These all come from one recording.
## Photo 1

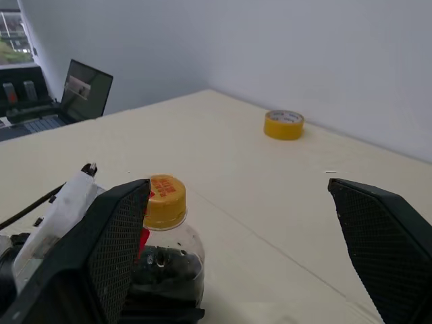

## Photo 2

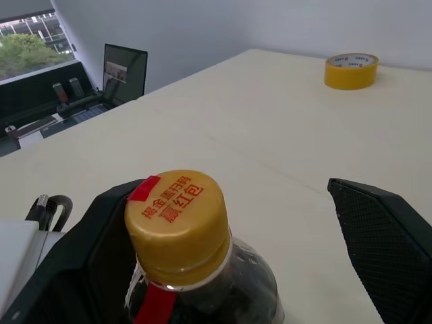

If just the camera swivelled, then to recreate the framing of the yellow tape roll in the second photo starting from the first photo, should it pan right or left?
left

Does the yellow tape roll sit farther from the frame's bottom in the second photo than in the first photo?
yes

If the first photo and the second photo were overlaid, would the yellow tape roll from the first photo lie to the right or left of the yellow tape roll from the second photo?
left

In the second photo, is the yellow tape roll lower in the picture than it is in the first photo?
no

